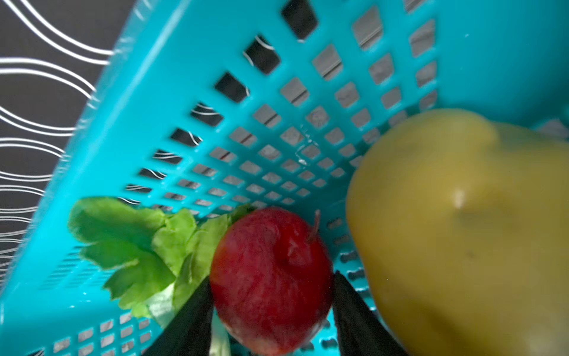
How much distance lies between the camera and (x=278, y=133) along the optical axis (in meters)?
0.08

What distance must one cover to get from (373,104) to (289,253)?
0.06m

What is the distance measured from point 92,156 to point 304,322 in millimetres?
91

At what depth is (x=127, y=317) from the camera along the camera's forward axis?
0.17 meters

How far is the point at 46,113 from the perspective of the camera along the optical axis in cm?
14.5

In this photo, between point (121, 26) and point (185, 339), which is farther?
point (121, 26)

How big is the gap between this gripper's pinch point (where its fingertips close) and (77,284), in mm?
142

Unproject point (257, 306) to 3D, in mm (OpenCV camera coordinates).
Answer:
(-6, 47, 74)

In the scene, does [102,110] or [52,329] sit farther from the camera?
[52,329]

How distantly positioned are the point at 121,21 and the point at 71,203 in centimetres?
9.7

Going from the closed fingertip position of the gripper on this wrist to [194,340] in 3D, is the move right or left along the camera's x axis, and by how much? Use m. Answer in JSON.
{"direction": "left", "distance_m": 0.024}

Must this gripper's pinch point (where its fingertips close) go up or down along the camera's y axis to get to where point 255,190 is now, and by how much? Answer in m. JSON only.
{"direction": "up", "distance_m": 0.042}

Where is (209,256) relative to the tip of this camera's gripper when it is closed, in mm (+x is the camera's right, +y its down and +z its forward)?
(-32, -11, 7)

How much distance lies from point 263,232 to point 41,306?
0.17m

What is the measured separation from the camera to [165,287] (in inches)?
3.70

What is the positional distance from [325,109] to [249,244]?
57mm

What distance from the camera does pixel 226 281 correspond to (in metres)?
0.08

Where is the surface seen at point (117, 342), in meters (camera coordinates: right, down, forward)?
(-0.126, 0.128, 0.160)

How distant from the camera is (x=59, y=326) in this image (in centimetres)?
15.0

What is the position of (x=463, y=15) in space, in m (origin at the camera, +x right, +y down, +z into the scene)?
(0.053, -0.041, 0.056)

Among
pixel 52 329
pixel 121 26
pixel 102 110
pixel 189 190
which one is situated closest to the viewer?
pixel 102 110

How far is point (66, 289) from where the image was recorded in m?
0.14

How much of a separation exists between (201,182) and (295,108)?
50mm

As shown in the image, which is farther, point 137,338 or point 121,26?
point 137,338

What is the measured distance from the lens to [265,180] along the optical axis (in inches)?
3.76

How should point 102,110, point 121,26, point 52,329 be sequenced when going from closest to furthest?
point 102,110 < point 121,26 < point 52,329

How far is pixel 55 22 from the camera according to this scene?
0.10m
